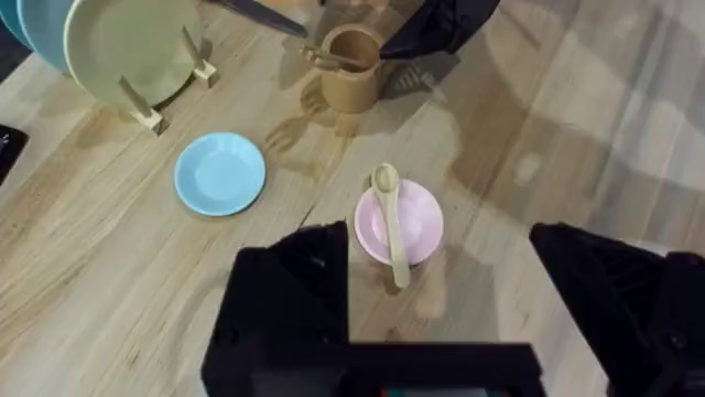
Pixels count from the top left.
The light blue plate @ (221, 174) width?
Looks like 0.080 meters.
